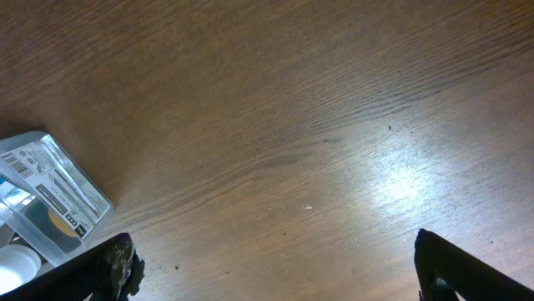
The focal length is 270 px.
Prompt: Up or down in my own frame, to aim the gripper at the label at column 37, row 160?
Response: down

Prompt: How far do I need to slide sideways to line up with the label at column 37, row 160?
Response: 0.195 m left

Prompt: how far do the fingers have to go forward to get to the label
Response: ~0.132 m

